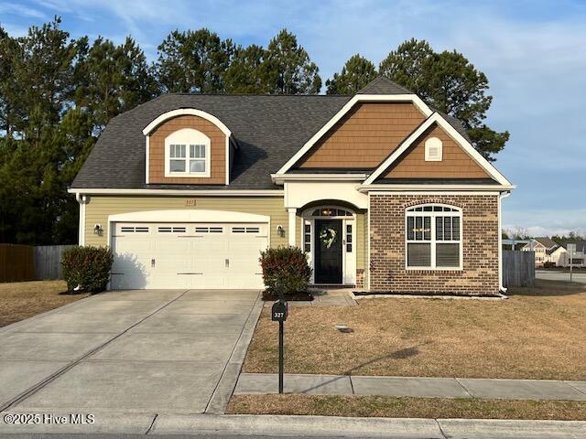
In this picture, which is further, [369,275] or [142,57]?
[142,57]

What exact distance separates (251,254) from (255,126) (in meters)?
5.70

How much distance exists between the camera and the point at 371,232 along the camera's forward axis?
14.7 m

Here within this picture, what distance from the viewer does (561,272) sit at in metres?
49.0

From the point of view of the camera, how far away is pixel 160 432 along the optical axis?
5375mm

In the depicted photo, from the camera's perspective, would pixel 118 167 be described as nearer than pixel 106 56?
Yes

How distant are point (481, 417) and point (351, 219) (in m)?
11.4

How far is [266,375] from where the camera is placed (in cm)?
718

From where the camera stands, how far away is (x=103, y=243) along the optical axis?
16703 mm

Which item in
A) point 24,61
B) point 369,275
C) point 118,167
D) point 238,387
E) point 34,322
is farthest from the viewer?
point 24,61

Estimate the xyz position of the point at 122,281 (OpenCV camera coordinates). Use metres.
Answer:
(-5.65, 2.04, 16.70)

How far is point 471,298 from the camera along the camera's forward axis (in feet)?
46.5

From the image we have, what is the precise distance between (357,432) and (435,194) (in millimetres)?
10566

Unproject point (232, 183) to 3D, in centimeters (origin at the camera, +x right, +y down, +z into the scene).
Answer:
(-205, -122, 1703)

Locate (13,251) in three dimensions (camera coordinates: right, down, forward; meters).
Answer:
(-12.05, 1.36, 21.75)

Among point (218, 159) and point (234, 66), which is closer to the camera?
point (218, 159)

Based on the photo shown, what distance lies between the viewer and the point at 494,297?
14414 millimetres

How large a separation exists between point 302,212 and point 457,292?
546 cm

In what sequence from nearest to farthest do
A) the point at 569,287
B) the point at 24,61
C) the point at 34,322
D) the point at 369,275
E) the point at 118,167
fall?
the point at 34,322
the point at 369,275
the point at 118,167
the point at 569,287
the point at 24,61

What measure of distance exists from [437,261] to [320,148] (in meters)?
5.03

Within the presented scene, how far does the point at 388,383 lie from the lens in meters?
6.88

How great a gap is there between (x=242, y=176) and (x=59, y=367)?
1061cm

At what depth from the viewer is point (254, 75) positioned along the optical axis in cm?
3697
